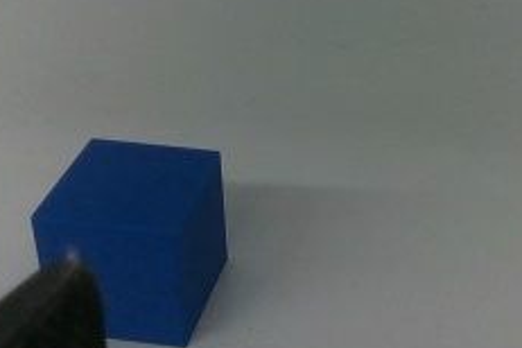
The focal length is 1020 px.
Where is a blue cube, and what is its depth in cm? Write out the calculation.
Position in the image: (132, 240)
Edges: (119, 339), (139, 143)
Size in the image = √((139 − 119)² + (339 − 143)²) = 197 px
Physical size ≈ 7.0 cm
Distance from the camera = focal length × physical size / size in the image = 1020 × 7.0 / 197 = 36.2 cm
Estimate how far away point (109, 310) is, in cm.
35.3
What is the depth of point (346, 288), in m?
0.386
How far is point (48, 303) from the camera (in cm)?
10.3
